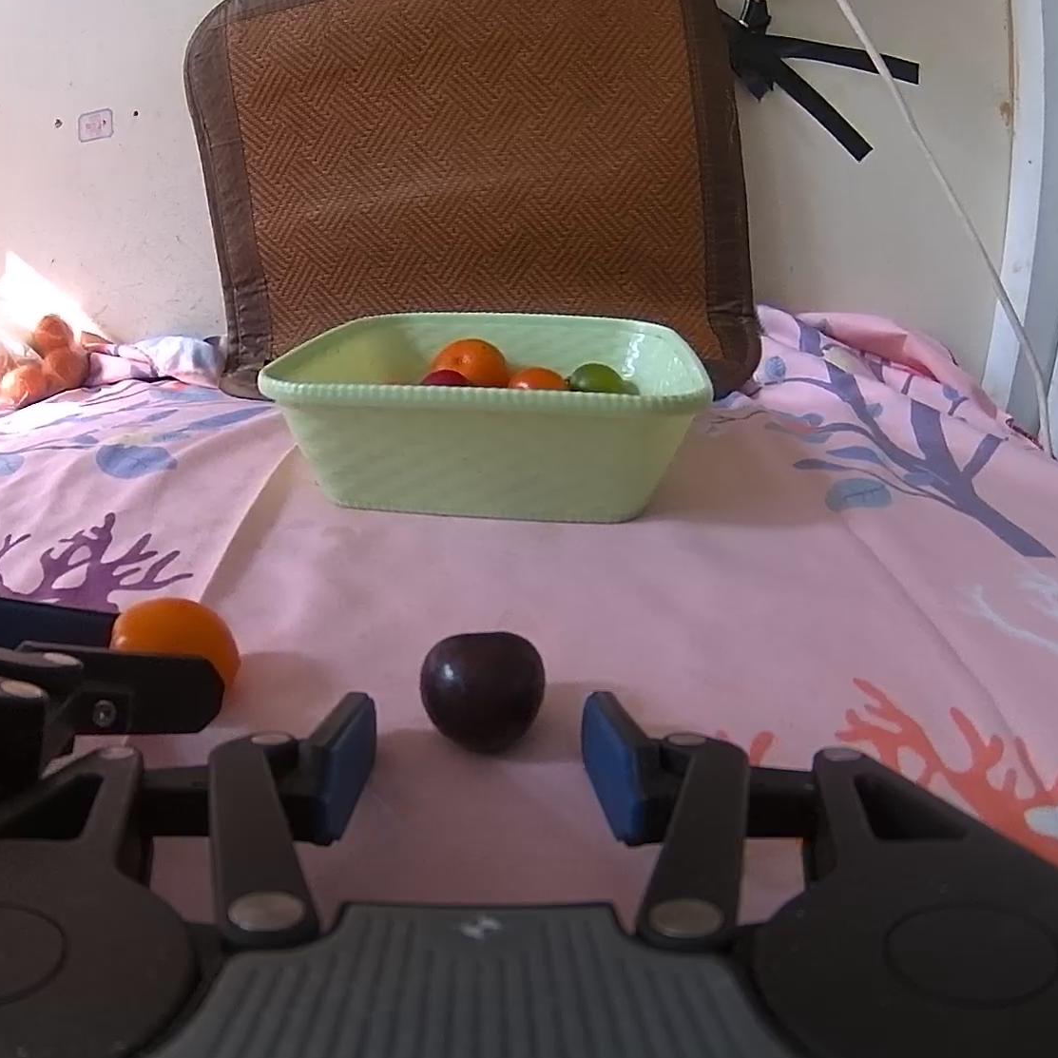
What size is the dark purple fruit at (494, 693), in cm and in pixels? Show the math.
Actual size ≈ 2.8 cm
Edge pixels: (420, 693), (543, 693)
Size in pixels = 543 - 420 = 123 px
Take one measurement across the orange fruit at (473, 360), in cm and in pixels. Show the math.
Actual size ≈ 3.8 cm
Edge pixels: (441, 350), (509, 372)
Size in pixels = √((509 - 441)² + (372 - 350)²) = 71 px
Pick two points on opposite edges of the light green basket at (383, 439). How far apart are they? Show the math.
Actual size ≈ 14.7 cm
Edge pixels: (278, 406), (689, 424)
Size in pixels = √((689 - 278)² + (424 - 406)²) = 411 px
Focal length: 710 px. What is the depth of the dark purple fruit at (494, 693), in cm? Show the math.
Depth = focal length × actual size / size in pixels = 710 × 2.8 / 123 = 16.2 cm
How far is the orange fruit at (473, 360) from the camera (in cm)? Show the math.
Depth = focal length × actual size / size in pixels = 710 × 3.8 / 71 = 38.0 cm
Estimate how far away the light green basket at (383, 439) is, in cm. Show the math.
Depth = focal length × actual size / size in pixels = 710 × 14.7 / 411 = 25.4 cm
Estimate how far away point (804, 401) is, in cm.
40.6
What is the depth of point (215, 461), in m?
0.326
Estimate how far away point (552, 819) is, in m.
0.147
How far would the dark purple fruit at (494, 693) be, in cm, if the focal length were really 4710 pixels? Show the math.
Depth = focal length × actual size / size in pixels = 4710 × 2.8 / 123 = 107.2 cm
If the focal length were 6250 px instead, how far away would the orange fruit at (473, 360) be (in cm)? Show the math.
Depth = focal length × actual size / size in pixels = 6250 × 3.8 / 71 = 334.5 cm
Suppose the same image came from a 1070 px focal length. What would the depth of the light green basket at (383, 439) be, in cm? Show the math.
Depth = focal length × actual size / size in pixels = 1070 × 14.7 / 411 = 38.3 cm
